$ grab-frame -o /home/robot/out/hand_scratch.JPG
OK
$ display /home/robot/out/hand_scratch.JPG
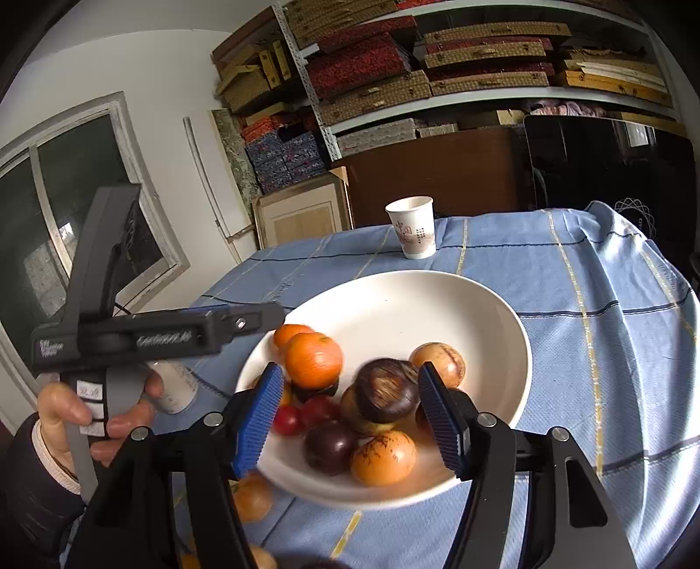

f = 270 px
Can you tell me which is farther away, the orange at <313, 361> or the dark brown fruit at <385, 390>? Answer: the orange
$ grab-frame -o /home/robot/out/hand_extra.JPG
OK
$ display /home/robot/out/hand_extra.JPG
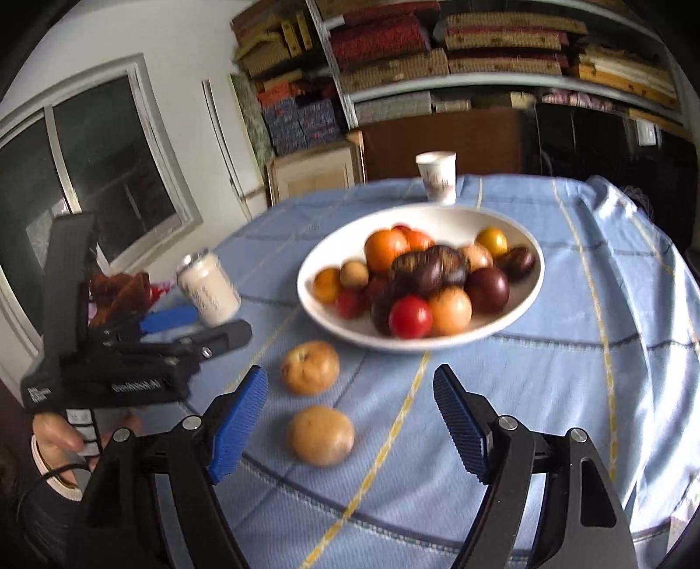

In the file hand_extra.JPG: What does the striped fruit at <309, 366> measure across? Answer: about 4.6 cm
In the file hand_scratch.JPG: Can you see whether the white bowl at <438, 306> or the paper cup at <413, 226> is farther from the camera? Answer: the paper cup
